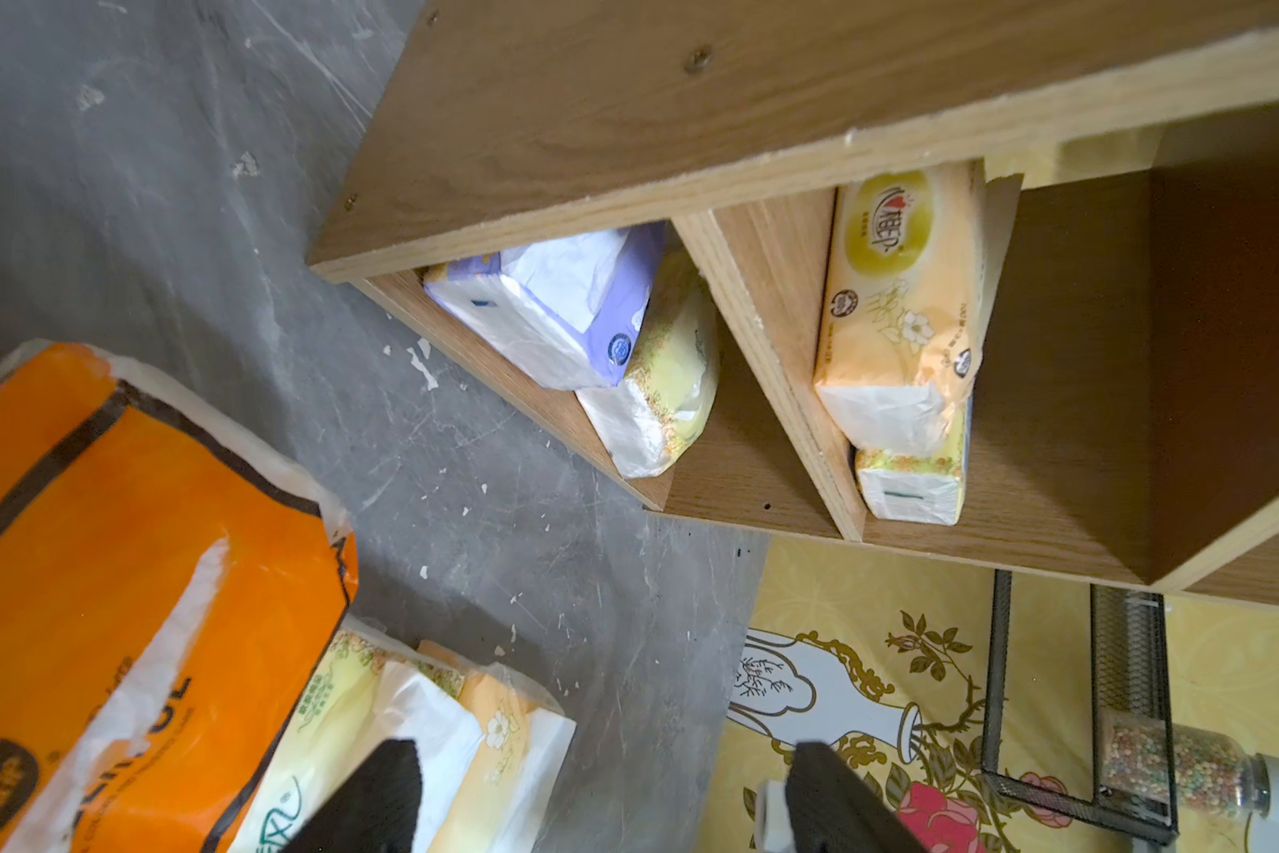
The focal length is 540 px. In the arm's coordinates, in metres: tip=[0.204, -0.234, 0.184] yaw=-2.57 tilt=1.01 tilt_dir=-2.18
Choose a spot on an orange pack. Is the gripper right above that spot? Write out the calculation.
Orange pack: pixel (5, 576)
Where the gripper would land: (295, 630)
Offset right in the picture ≈ -0.053 m
Offset up in the picture ≈ 0.030 m
Picture right, in the arm's axes = (cos(yaw), sin(yaw)) = (cos(-2.57), sin(-2.57)) = (-0.841, -0.541)
Picture up, in the arm's axes = (-sin(yaw), cos(yaw)) = (0.541, -0.841)
Move = offset right · picture right + offset up · picture up = -0.053 · (-0.841, -0.541) + 0.030 · (0.541, -0.841) = (0.061, 0.003) m
Target = tip + move = (0.204, -0.234) + (0.061, 0.003) = (0.265, -0.231) m
Distance to move = √(0.061² + 0.003²) = 0.061 m
Lined up (within 0.02 m)? 0.061 ≥ 0.02, so no
